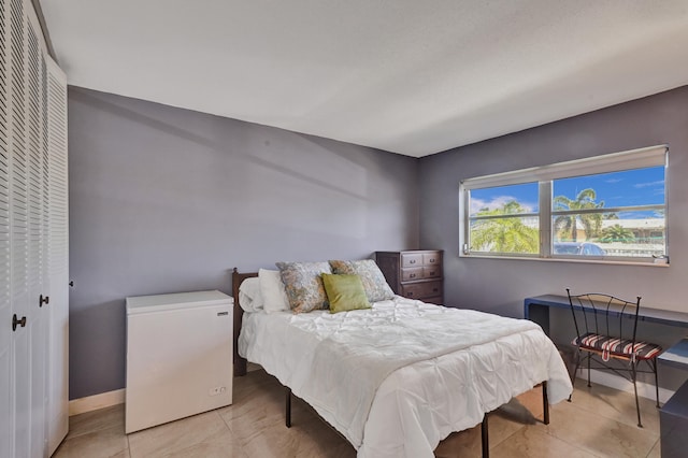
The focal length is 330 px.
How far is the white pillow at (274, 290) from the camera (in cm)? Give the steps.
Opposite edges: (269, 269), (277, 311)
Physical size ≈ 37.4 cm
Apparent size = √((277 - 269)² + (311 - 269)²) = 43 px
Depth = focal length × physical size / apparent size = 330 × 37.4 / 43 = 287.0 cm
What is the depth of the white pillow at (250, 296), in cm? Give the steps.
Opposite edges: (251, 277), (251, 312)
Physical size ≈ 31.9 cm
Apparent size = 312 - 277 = 35 px
Depth = focal length × physical size / apparent size = 330 × 31.9 / 35 = 300.8 cm
